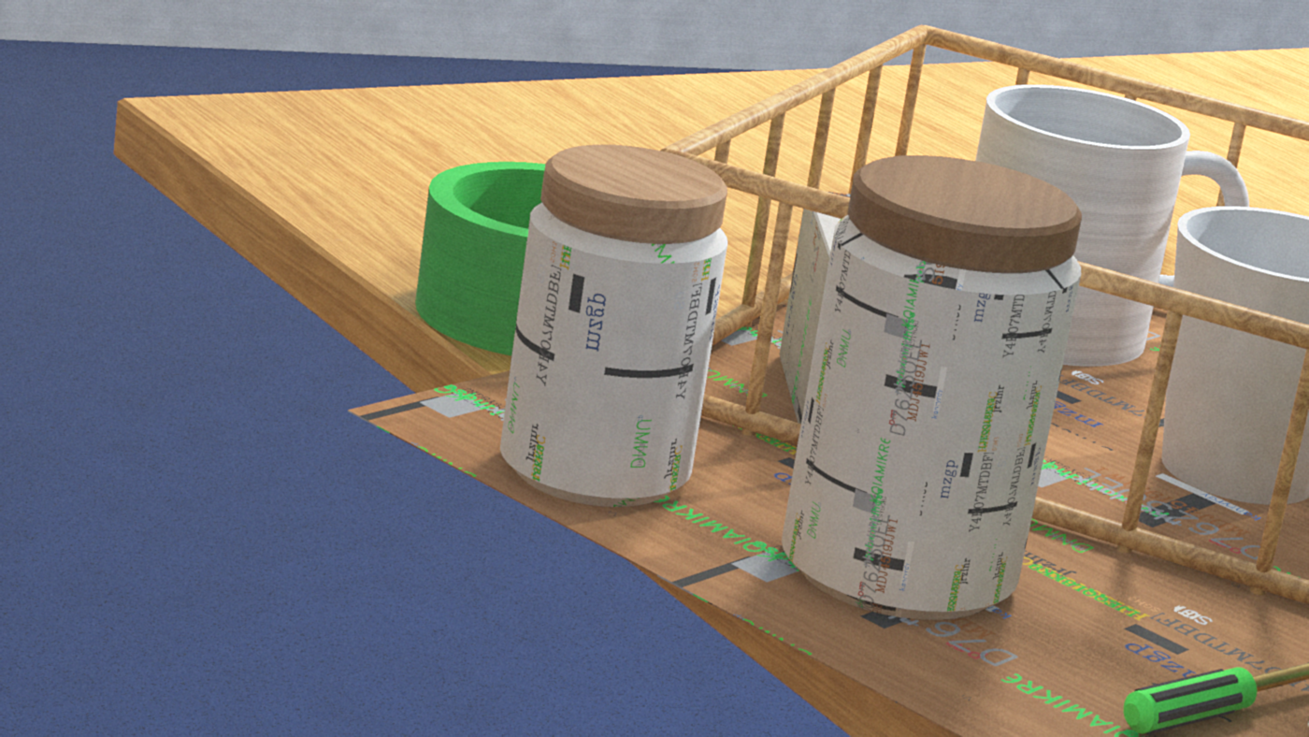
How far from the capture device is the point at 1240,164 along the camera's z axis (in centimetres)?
153.2

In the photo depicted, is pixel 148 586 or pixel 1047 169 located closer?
pixel 1047 169

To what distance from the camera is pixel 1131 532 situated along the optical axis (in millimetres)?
1039

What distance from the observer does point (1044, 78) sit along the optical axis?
1639 millimetres

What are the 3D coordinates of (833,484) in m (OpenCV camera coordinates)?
(0.057, 0.037, 0.959)

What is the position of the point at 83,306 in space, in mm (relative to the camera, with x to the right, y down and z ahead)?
(-667, -73, 3508)

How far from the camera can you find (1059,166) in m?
1.186

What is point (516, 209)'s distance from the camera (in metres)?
1.202

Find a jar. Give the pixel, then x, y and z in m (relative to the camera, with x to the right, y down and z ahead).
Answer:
[614,325], at (-0.013, -0.014, 0.987)

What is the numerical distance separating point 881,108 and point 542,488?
0.567 m

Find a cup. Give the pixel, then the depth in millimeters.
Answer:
[1234, 368], 1081 millimeters

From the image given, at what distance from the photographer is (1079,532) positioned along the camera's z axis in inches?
41.26

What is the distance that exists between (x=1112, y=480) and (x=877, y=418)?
191 mm

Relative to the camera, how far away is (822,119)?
122.0cm

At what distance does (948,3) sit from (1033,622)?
4068mm

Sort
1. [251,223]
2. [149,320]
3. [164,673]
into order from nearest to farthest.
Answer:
[251,223]
[164,673]
[149,320]

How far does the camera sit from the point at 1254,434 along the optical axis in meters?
1.089

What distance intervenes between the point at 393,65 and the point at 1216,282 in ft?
11.925

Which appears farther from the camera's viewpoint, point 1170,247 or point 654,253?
point 1170,247
